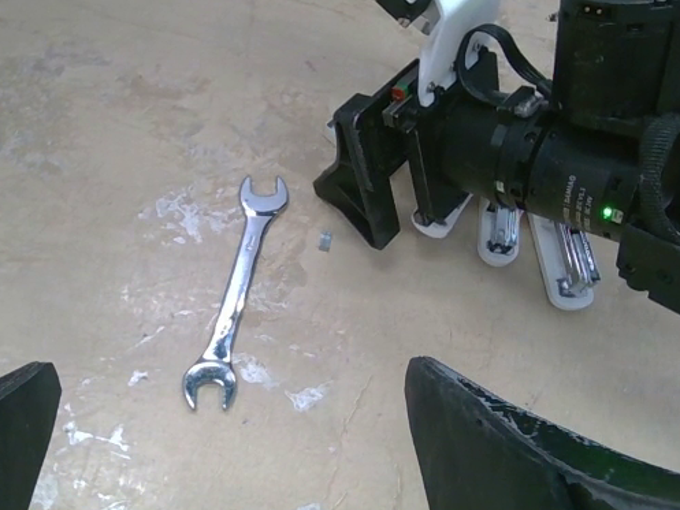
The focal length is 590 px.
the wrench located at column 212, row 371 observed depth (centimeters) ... 36.9
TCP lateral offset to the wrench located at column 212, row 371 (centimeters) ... left: 2.4
